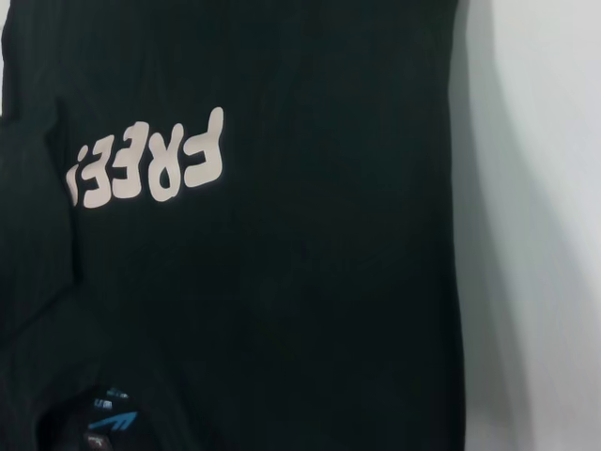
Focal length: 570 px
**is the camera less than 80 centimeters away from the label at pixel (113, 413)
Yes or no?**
Yes.

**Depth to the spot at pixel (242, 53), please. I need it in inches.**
The depth is 13.9 inches.

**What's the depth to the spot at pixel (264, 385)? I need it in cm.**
The camera is 28.7 centimeters from the spot at pixel (264, 385).

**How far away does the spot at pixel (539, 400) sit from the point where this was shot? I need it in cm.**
22.1 centimeters from the camera.

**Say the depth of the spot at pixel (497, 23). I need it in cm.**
Roughly 25.2 centimeters from the viewpoint.

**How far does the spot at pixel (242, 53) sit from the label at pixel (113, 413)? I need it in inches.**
roughly 9.7 inches

